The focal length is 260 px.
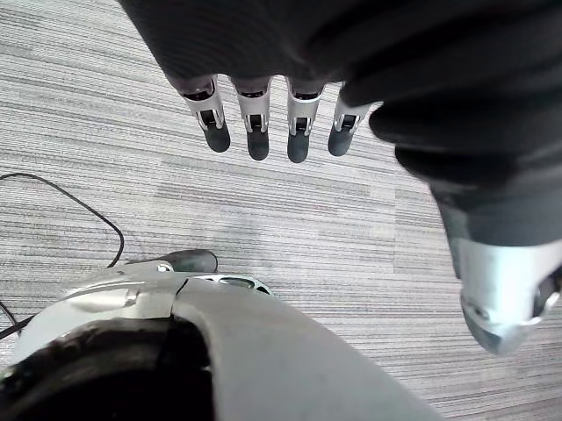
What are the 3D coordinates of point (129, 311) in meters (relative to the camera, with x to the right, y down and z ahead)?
(-0.087, 0.050, 0.144)

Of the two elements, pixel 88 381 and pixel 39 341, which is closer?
pixel 88 381

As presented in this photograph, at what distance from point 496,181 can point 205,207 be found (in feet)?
1.89

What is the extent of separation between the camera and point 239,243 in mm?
607

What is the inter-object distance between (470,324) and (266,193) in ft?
1.81

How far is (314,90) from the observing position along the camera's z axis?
116 mm

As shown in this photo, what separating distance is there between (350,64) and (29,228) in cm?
67.0

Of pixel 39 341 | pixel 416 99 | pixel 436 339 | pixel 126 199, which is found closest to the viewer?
pixel 416 99

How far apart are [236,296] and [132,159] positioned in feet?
1.76

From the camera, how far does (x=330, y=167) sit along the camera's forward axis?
0.69m

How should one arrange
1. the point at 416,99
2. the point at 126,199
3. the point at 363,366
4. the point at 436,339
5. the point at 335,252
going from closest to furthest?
1. the point at 416,99
2. the point at 363,366
3. the point at 126,199
4. the point at 335,252
5. the point at 436,339

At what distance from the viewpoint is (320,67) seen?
70 mm

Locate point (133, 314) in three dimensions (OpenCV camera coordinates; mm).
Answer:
(-84, 51, 143)

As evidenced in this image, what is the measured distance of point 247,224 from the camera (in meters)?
0.61

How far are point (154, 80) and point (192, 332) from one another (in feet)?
2.05

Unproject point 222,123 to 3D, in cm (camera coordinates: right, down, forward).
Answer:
(-3.7, -5.2, 14.5)

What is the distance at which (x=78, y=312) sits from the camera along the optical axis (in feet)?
0.49

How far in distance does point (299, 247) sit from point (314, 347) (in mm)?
547

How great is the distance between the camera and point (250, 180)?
62.3 centimetres

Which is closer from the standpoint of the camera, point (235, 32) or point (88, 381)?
point (235, 32)

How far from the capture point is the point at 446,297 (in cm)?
76.7

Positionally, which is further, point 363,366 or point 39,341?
point 39,341

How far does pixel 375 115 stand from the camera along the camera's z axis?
3.11 inches
